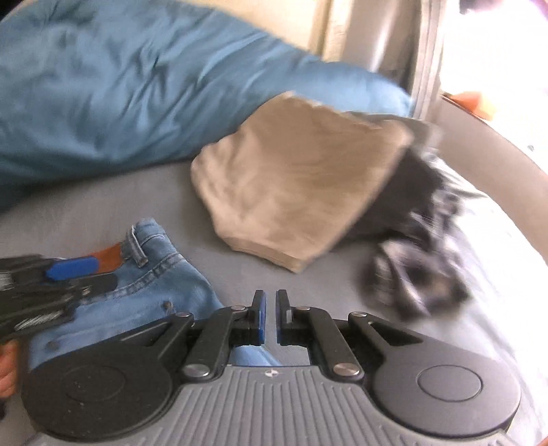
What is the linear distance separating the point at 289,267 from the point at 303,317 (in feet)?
0.622

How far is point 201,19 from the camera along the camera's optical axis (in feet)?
1.323

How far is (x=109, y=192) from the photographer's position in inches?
12.73

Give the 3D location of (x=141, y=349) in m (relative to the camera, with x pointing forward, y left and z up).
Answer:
(0.060, 0.037, -0.033)

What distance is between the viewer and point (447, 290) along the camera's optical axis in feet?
0.889

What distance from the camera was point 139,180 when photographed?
35.0cm

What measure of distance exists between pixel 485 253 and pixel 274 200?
41.8 centimetres

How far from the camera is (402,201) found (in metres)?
0.316

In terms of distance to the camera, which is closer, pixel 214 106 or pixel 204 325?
pixel 204 325

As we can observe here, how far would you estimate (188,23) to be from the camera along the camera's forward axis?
37.4 cm

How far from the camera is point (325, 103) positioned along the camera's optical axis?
0.453 metres

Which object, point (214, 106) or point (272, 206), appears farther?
point (214, 106)

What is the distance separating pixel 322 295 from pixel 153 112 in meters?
0.364

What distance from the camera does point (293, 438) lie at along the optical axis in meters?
0.036

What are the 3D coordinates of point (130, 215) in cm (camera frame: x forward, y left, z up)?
(30.0, 18.7, 2.0)

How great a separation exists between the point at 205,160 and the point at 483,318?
0.484 metres

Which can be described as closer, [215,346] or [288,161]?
[215,346]

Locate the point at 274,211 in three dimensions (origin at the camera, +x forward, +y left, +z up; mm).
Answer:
(319, -3, 25)

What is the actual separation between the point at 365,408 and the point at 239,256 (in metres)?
0.249

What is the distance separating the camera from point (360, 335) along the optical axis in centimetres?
7.6

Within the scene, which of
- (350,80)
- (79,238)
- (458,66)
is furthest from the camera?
(458,66)

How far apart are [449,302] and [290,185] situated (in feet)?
0.895

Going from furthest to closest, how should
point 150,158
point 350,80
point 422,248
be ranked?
point 350,80, point 150,158, point 422,248
